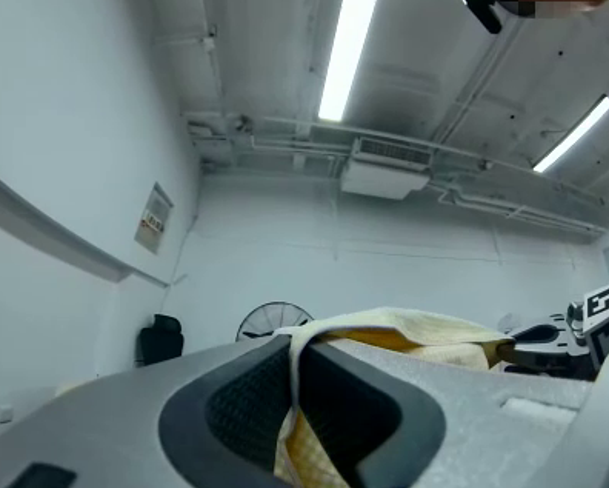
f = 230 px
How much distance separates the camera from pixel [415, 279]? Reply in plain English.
The camera is separated from pixel [415, 279] by 2.78 m.
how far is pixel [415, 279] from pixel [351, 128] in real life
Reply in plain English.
Pixel [351, 128] and pixel [415, 279] sit about 1.96 m from each other.
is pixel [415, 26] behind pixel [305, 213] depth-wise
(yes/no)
No.
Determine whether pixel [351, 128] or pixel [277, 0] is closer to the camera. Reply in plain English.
From the camera's viewpoint, the closer of pixel [351, 128] and pixel [277, 0] is pixel [277, 0].
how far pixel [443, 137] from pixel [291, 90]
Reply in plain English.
The 3D distance between pixel [443, 137] and pixel [291, 90] comes to 1.91 m.
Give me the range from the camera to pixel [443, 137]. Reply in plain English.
The distance from the camera to pixel [443, 137] is 2.42 m.
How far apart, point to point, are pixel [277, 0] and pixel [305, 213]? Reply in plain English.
distance from pixel [277, 0] to pixel [305, 213] is roughly 2.24 m
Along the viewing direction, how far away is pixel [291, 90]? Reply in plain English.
Pixel [291, 90] appears at a camera distance of 2.01 m.
